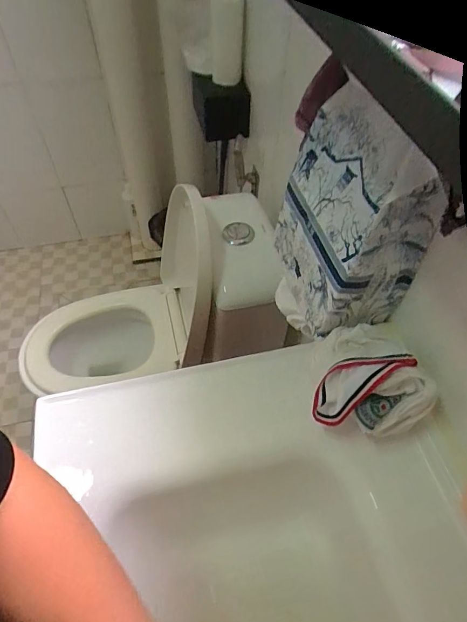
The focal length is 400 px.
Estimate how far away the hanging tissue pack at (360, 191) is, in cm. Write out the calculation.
Opposite edges: (393, 119), (292, 326)
True span ≈ 31.0 cm
Span in the image = √((393 − 292)² + (326 − 119)²) = 230 px
Distance = focal length × true span / span in the image = 400 × 31.0 / 230 = 53.9 cm
